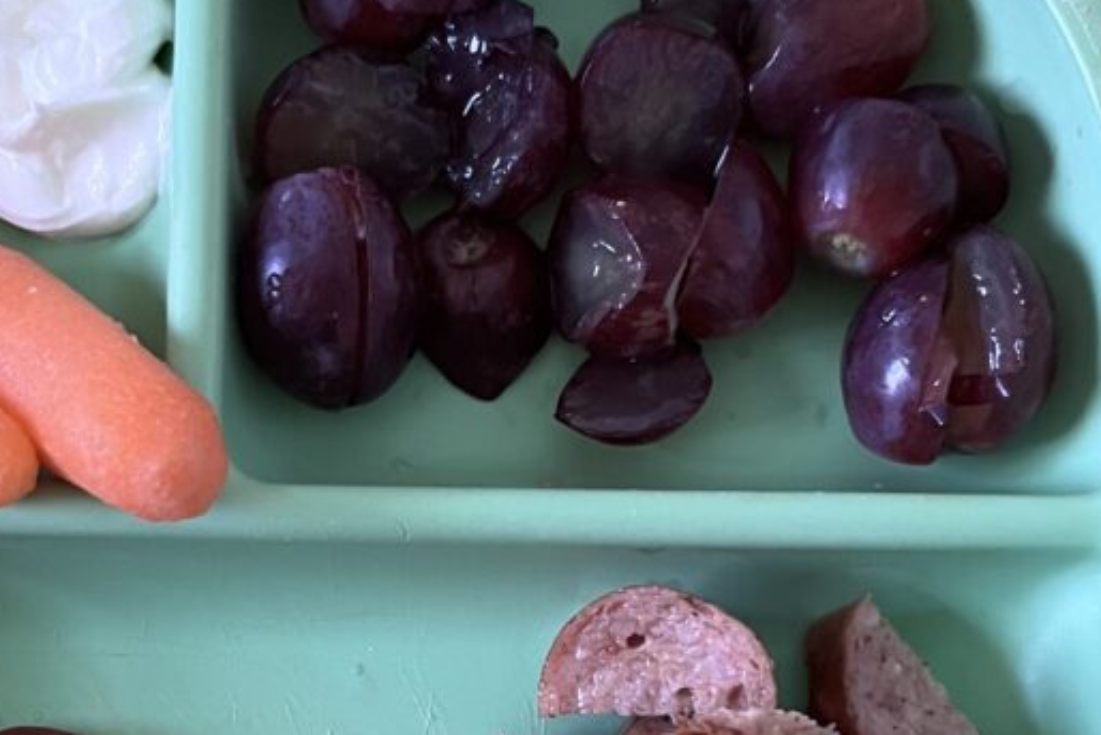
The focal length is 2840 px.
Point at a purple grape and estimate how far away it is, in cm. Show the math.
Position in the image: (952, 350)
Edges: (866, 446), (1029, 258)
Size in pixels = sqrt((1029 - 866)^2 + (446 - 258)^2) = 249 px
True size: about 2.7 cm
Depth = focal length * true size / size in pixels = 2840 * 2.7 / 249 = 30.8 cm
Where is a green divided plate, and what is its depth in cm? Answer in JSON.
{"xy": [300, 586], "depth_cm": 31.8}
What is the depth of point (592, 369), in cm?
31.4
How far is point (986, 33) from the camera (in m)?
0.317
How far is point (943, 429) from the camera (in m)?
0.307
